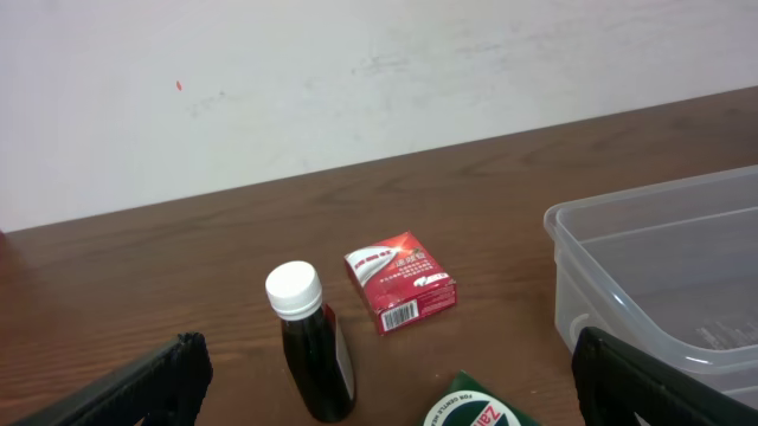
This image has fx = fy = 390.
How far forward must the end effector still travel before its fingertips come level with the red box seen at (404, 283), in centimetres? 19
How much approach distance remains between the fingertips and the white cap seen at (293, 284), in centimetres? 11
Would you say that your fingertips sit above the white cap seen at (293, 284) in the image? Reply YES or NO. NO
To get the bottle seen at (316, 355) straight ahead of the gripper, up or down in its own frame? down
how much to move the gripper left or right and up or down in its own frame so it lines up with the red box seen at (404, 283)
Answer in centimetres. right by 2, then down by 12
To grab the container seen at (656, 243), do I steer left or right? right
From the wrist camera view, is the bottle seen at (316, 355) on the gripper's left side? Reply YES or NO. YES
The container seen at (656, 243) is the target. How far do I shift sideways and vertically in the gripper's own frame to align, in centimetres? right by 20, then down by 7
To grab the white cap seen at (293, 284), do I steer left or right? left
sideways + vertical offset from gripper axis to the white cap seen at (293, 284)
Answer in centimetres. left by 5, then down by 6
